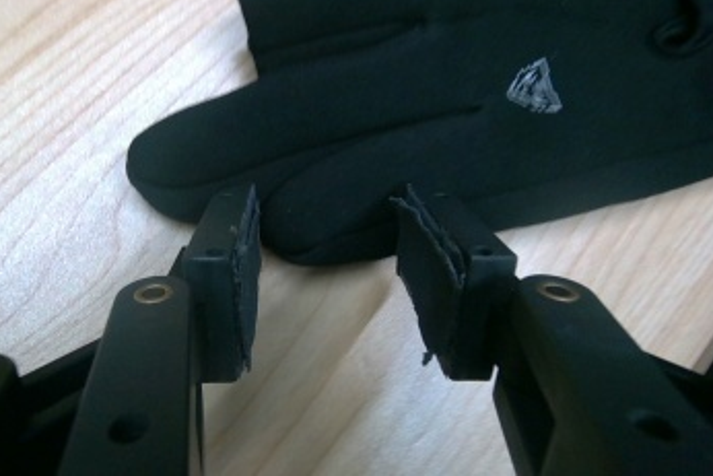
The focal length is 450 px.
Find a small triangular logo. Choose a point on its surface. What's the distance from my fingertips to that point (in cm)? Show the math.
Where the fingertips would meet: pixel (320, 209), depth ≈ 10.8 cm
Small triangular logo: pixel (532, 87), depth ≈ 11.6 cm
Ahead = object depth − fingertip depth = 11.6 − 10.8 = 0.8 cm
Right of the fingertips ≈ 5.6 cm
Down from the fingertips ≈ -3.2 cm
Total distance = √(ahead² + right² + down²) = √(0.8² + 5.6² + (-3.2)²) = 6.5 cm
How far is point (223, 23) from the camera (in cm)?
12.7
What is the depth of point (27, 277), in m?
0.103
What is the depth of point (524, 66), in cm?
11.7
